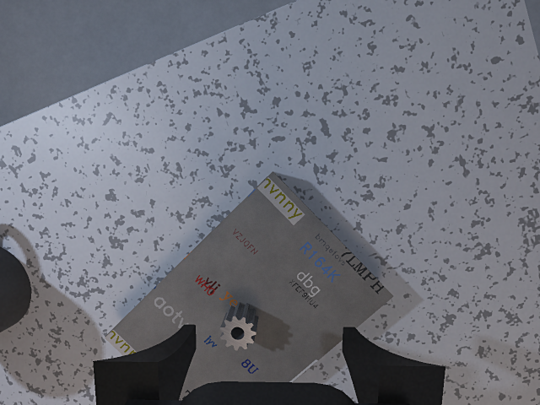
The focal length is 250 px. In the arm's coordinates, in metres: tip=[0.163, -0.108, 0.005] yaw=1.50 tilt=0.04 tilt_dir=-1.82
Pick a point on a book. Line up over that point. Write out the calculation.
Book: at (267, 276)
Spot straight below the gripper: (272, 290)
Error right in the picture: about -0.005 m
Error up in the picture: about 0.013 m
Picture right, in the arm's axes = (cos(yaw), sin(yaw)) = (cos(1.50), sin(1.50)) = (0.071, 0.997)
Picture up, in the arm's axes = (-sin(yaw), cos(yaw)) = (-0.997, 0.071)
Move = error right * picture right + error up * picture up = -0.005 * (0.071, 0.997) + 0.013 * (-0.997, 0.071) = (-0.013, -0.004) m
Target = tip + move = (0.163, -0.108) + (-0.013, -0.004) = (0.150, -0.112) m
Distance to move = sqrt((-0.013)^2 + (-0.004)^2) = 0.014 m
Lined up before the move (within 0.02 m)? 0.014 < 0.02, so yes
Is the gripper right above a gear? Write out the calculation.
Gear: at (241, 321)
Spot straight below the gripper: (272, 290)
Error right in the picture: about -0.023 m
Error up in the picture: about -0.015 m
Picture right, in the arm's axes = (cos(yaw), sin(yaw)) = (cos(1.50), sin(1.50)) = (0.071, 0.997)
Picture up, in the arm's axes = (-sin(yaw), cos(yaw)) = (-0.997, 0.071)
Move = error right * picture right + error up * picture up = -0.023 * (0.071, 0.997) + (-0.015) * (-0.997, 0.071) = (0.013, -0.024) m
Target = tip + move = (0.163, -0.108) + (0.013, -0.024) = (0.176, -0.132) m
Distance to move = sqrt(0.013^2 + (-0.024)^2) = 0.027 m
Lined up (within 0.02 m)? 0.027 >= 0.02, so no
